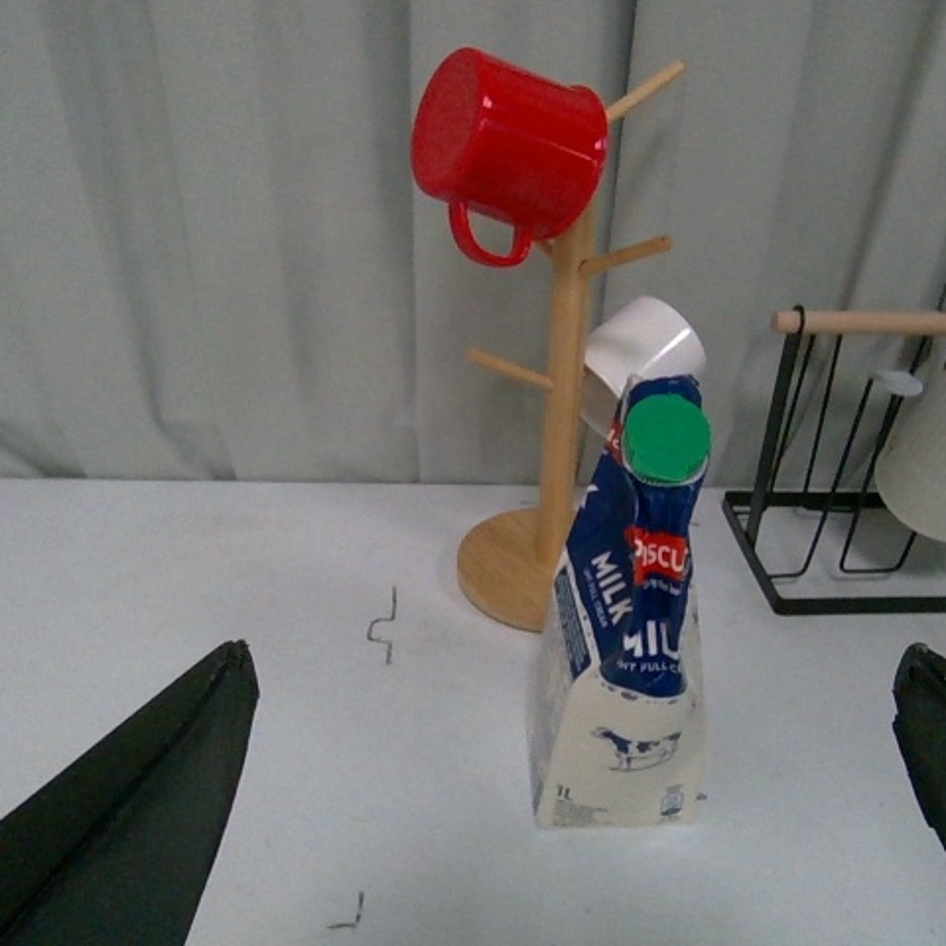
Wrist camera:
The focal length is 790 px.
Left or right: which direction should I push the green cap @ column 667, row 442 to close its gap with the photo's centre line?
left
Sweeping the gripper from the image's right edge toward its left edge, which object does it meet first, the cup @ column 509, row 142 or the green cap @ column 667, row 442?
the green cap
